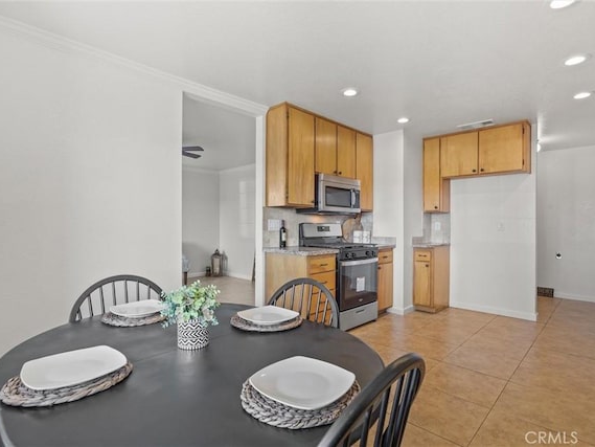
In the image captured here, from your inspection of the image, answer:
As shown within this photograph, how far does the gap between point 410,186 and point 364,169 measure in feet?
2.14

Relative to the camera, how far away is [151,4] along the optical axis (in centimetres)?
187

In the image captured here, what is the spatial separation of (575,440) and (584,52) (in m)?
2.50

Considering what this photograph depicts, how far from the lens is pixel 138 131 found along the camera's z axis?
2584mm

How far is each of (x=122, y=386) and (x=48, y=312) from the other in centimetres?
168

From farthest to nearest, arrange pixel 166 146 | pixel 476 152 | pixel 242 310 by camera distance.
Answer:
pixel 476 152 > pixel 166 146 > pixel 242 310

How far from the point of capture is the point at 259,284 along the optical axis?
3576mm

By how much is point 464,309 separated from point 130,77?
15.5ft

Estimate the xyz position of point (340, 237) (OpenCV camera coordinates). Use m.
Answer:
(0.57, 0.18, 4.50)

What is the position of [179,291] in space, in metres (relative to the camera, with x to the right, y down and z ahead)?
(-0.43, 0.25, 1.22)

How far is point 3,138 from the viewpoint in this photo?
2.02 meters

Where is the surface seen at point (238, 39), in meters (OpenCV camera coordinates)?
(-0.39, -1.21, 2.22)

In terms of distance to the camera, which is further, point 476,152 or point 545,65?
point 476,152

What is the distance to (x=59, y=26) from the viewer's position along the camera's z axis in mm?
2076

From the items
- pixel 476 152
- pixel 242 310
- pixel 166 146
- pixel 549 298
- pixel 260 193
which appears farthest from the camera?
pixel 549 298

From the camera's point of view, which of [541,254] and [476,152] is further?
[541,254]

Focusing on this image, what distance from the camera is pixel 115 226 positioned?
8.05ft

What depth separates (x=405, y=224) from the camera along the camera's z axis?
4.39 meters

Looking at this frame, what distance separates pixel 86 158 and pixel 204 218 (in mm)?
5421

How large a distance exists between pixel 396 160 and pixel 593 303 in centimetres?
365

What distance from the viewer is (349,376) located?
37.9 inches

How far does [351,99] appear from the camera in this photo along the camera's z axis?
329 cm

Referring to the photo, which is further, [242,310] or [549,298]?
[549,298]
